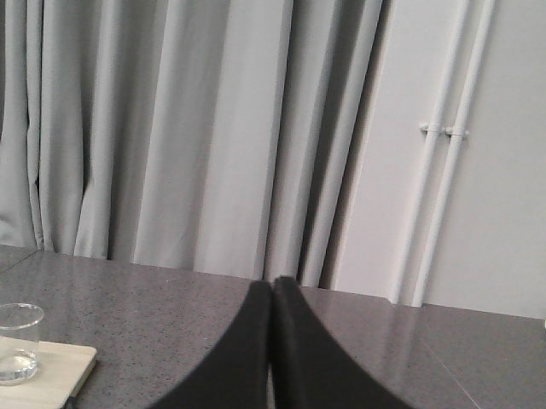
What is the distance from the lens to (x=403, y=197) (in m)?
0.808

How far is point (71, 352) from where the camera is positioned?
0.453 meters

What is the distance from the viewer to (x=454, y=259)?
83.8cm

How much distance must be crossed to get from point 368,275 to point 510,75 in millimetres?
453

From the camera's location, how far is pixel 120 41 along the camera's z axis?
0.717m

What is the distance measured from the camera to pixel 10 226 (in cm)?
76.7

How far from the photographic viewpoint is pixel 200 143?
31.14 inches

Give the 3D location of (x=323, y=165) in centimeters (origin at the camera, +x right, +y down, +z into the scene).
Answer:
(9.2, -5.8, 81.4)

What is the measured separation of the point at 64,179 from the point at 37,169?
1.79 inches

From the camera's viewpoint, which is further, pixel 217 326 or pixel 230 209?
pixel 230 209

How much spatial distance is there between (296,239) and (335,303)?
142 millimetres

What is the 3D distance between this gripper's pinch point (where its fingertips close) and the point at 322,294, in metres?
0.713

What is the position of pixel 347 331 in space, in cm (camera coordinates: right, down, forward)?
(11.3, 21.7, 66.6)

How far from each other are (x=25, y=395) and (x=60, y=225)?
1.497 ft

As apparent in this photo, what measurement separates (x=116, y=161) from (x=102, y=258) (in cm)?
18.5

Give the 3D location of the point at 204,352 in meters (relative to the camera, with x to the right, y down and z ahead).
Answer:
(-0.092, 0.199, 0.533)

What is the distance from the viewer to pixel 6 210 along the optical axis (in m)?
0.760

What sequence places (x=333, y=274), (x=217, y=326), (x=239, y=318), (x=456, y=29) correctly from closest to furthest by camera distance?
(x=239, y=318) → (x=217, y=326) → (x=456, y=29) → (x=333, y=274)

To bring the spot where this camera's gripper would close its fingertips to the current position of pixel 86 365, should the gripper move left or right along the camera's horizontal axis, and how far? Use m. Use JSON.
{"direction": "left", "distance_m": 0.197}

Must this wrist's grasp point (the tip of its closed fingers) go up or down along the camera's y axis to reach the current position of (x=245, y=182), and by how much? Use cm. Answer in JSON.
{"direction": "up", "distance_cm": 5.6}

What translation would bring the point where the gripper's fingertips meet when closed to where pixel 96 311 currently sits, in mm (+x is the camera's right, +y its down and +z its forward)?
(-251, 130, 470)

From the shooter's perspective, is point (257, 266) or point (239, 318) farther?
point (257, 266)

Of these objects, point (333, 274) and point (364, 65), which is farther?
point (333, 274)

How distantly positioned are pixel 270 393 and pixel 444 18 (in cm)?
72.1

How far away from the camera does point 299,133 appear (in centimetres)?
78.3

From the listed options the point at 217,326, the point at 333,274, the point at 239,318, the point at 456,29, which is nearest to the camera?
the point at 239,318

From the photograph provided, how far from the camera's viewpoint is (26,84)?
719mm
